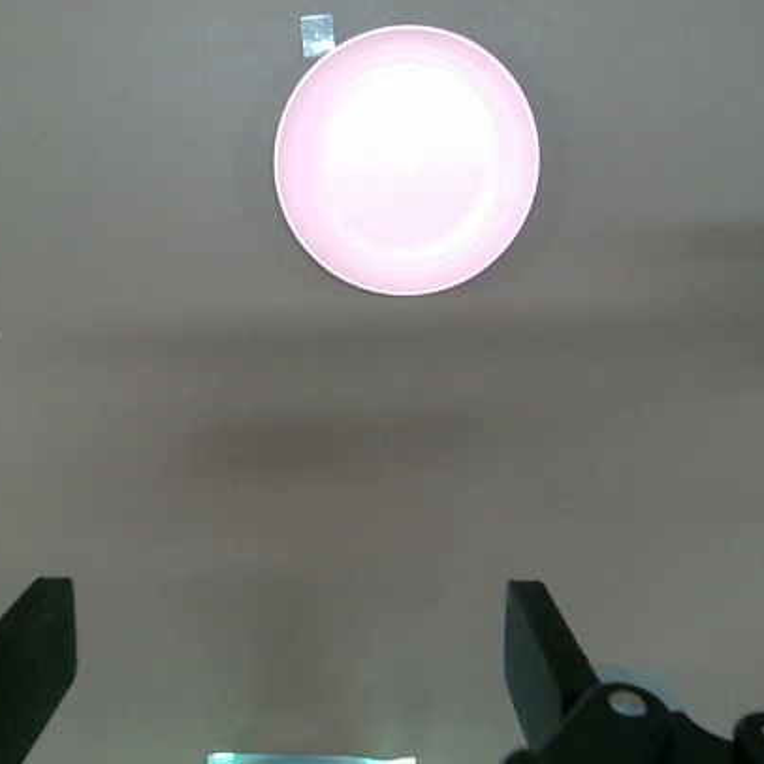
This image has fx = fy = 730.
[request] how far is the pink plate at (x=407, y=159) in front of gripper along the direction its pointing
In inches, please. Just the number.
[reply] 16.2
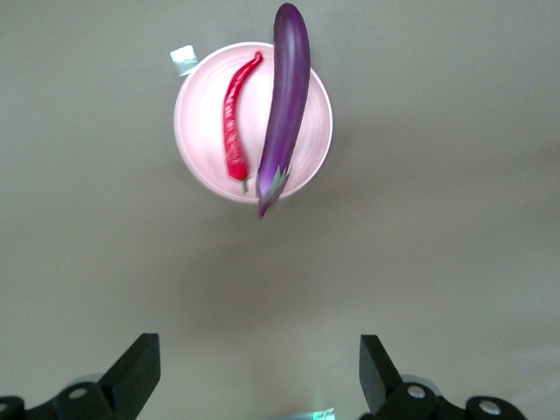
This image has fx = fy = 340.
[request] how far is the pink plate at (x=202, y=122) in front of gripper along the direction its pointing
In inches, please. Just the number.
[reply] 11.4
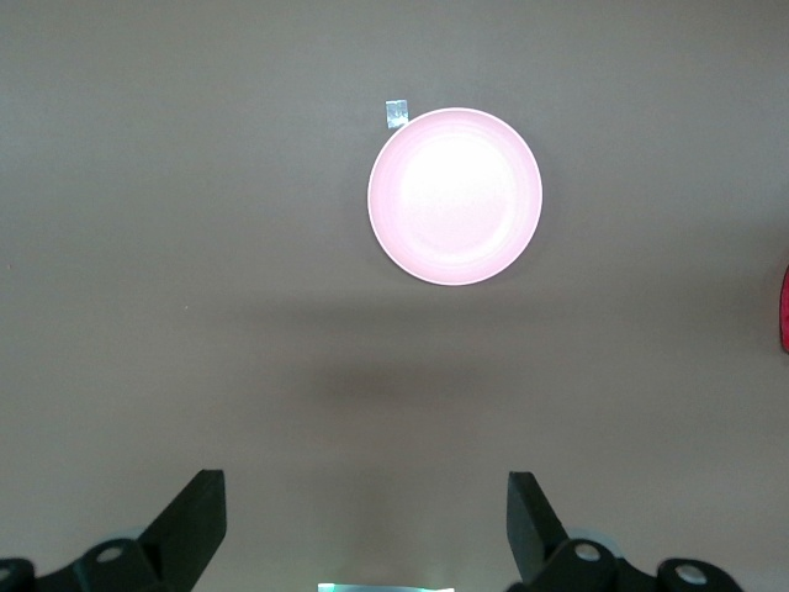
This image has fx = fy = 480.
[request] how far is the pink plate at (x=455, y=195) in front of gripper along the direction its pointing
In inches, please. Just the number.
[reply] 16.1
